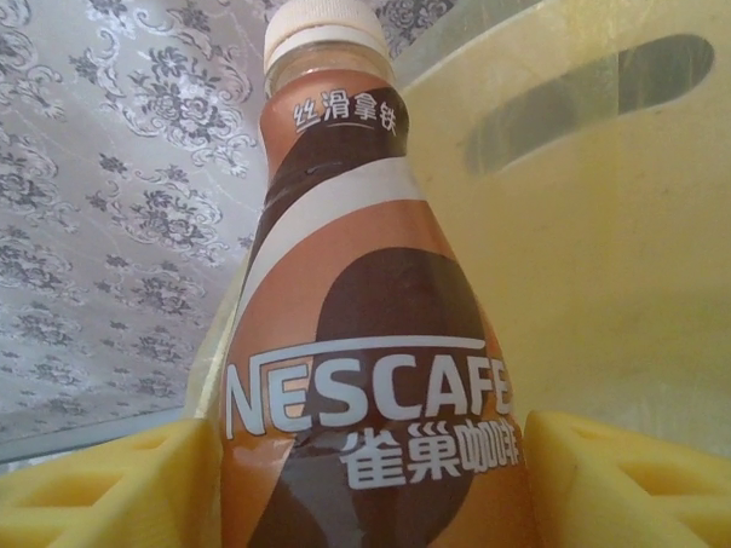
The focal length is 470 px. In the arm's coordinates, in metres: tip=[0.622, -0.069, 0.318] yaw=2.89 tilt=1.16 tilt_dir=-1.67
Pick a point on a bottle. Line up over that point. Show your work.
Bottle: at (370, 432)
Spot straight below the gripper: (368, 437)
Gap right in the picture ≈ 0.008 m
Gap up in the picture ≈ -0.007 m
Picture right, in the arm's axes = (cos(yaw), sin(yaw)) = (cos(2.89), sin(2.89)) = (-0.969, 0.249)
Picture up, in the arm's axes = (-sin(yaw), cos(yaw)) = (-0.249, -0.969)
Move = gap right * picture right + gap up * picture up = 0.008 * (-0.969, 0.249) + (-0.007) * (-0.249, -0.969) = (-0.006, 0.009) m
Target = tip + move = (0.622, -0.069) + (-0.006, 0.009) = (0.616, -0.060) m
Distance to move = sqrt((-0.006)^2 + 0.009^2) = 0.011 m
Lined up before the move (within 0.02 m)? 0.011 < 0.02, so yes
